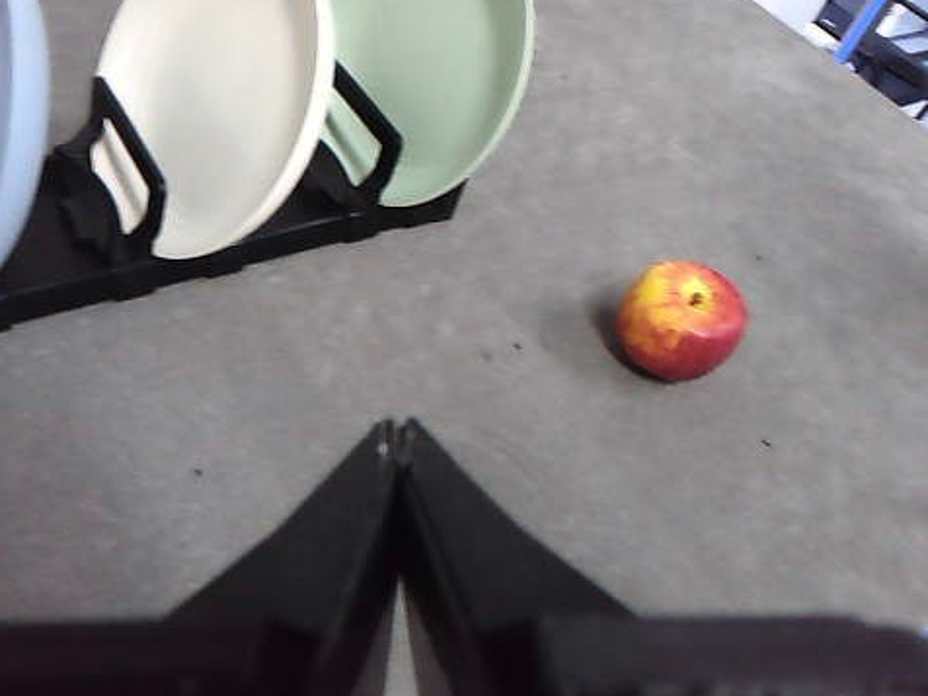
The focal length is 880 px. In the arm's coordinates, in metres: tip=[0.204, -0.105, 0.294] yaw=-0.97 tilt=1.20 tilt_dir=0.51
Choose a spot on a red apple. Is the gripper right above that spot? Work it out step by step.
Red apple: at (685, 320)
Going straight down, the gripper lands: below the image
Error right in the image ≈ 0.228 m
Error up in the image ≈ 0.287 m
Image right, in the arm's axes = (cos(yaw), sin(yaw)) = (cos(-0.97), sin(-0.97)) = (0.565, -0.825)
Image up, in the arm's axes = (-sin(yaw), cos(yaw)) = (0.825, 0.565)
Move = error right × image right + error up × image up = 0.228 × (0.565, -0.825) + 0.287 × (0.825, 0.565) = (0.366, -0.026) m
New position = tip + move = (0.204, -0.105) + (0.366, -0.026) = (0.570, -0.131) m
Length of the move = √(0.366² + (-0.026)²) = 0.367 m
Lined up (within 0.02 m)? 0.367 ≥ 0.02, so no
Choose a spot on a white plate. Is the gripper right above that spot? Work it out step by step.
White plate: at (217, 80)
Going straight down, the gripper lands: below the image
Error right in the image ≈ -0.067 m
Error up in the image ≈ 0.396 m
Image right, in the arm's axes = (cos(yaw), sin(yaw)) = (cos(-0.97), sin(-0.97)) = (0.565, -0.825)
Image up, in the arm's axes = (-sin(yaw), cos(yaw)) = (0.825, 0.565)
Move = error right × image right + error up × image up = -0.067 × (0.565, -0.825) + 0.396 × (0.825, 0.565) = (0.289, 0.279) m
New position = tip + move = (0.204, -0.105) + (0.289, 0.279) = (0.493, 0.174) m
Length of the move = √(0.289² + 0.279²) = 0.402 m
Lined up (within 0.02 m)? 0.402 ≥ 0.02, so no
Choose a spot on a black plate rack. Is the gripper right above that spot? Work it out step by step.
Black plate rack: at (53, 260)
Going straight down, the gripper lands: below the image
Error right in the image ≈ -0.140 m
Error up in the image ≈ 0.303 m
Image right, in the arm's axes = (cos(yaw), sin(yaw)) = (cos(-0.97), sin(-0.97)) = (0.565, -0.825)
Image up, in the arm's axes = (-sin(yaw), cos(yaw)) = (0.825, 0.565)
Move = error right × image right + error up × image up = -0.140 × (0.565, -0.825) + 0.303 × (0.825, 0.565) = (0.171, 0.287) m
New position = tip + move = (0.204, -0.105) + (0.171, 0.287) = (0.375, 0.182) m
Length of the move = √(0.171² + 0.287²) = 0.334 m
Lined up (within 0.02 m)? 0.334 ≥ 0.02, so no
